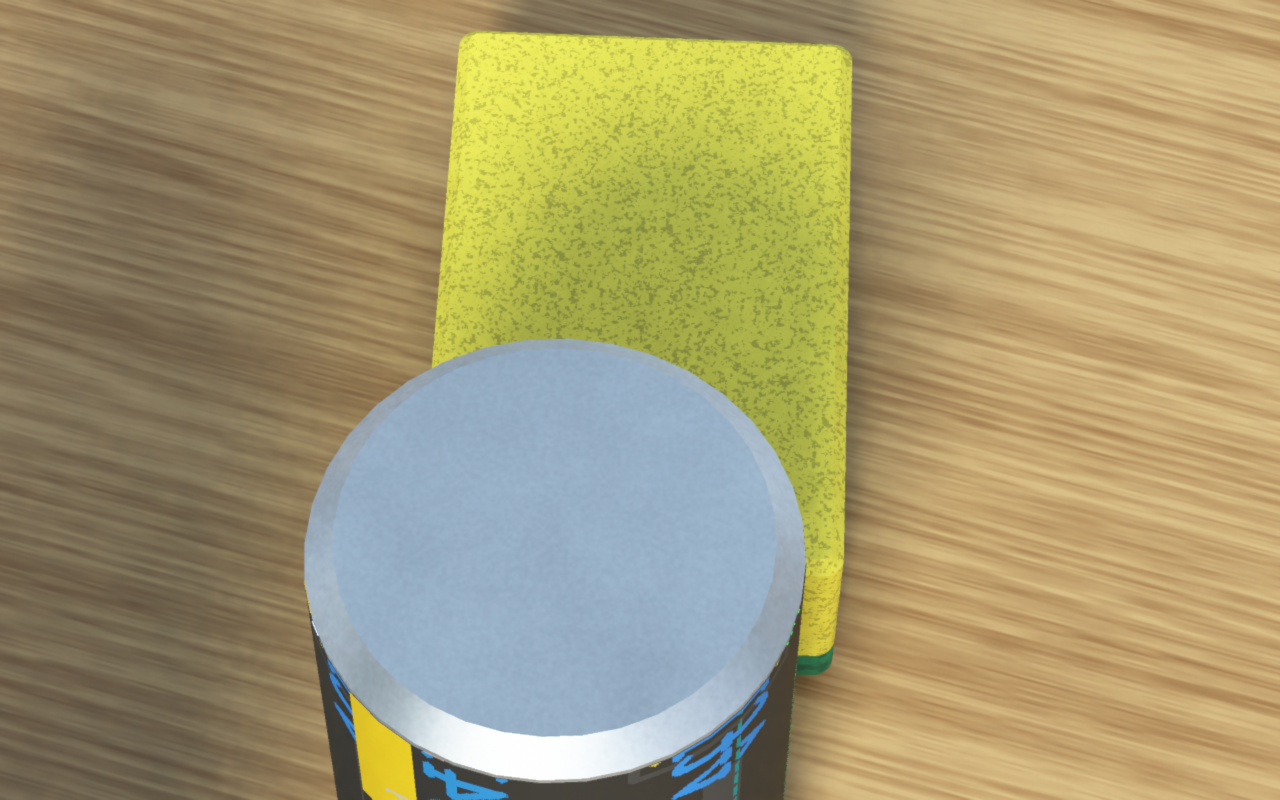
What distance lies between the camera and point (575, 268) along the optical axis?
1.964ft

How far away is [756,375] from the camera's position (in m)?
0.59

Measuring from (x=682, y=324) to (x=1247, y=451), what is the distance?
0.10 meters

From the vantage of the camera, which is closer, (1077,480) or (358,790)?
(358,790)

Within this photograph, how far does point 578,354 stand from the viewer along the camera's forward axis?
0.49 m

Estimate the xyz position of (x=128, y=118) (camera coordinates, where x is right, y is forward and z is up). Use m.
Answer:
(-0.092, 0.659, 0.051)

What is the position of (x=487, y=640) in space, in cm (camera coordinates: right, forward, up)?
(-2.0, 46.8, -3.1)

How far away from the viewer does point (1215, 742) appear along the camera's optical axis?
59.6cm

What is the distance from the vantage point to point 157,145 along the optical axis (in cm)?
65.6

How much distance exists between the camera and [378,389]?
24.81 inches

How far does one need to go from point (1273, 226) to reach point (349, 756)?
23.2 centimetres

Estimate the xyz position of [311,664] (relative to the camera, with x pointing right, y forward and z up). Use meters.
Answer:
(-0.054, 0.603, -0.044)

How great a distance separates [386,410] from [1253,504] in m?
0.19

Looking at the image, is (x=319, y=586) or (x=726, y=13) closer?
(x=319, y=586)

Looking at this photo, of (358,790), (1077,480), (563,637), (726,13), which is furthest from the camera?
(726,13)

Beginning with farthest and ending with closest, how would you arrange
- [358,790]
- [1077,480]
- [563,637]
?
[1077,480]
[358,790]
[563,637]

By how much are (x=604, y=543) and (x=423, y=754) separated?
36mm

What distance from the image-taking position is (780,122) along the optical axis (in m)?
0.61

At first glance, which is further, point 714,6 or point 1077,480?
point 714,6

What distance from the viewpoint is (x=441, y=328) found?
1.947 feet

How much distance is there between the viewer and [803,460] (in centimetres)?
58.0

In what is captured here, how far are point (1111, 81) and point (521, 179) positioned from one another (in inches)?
4.81

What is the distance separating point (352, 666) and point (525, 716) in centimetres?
2.4
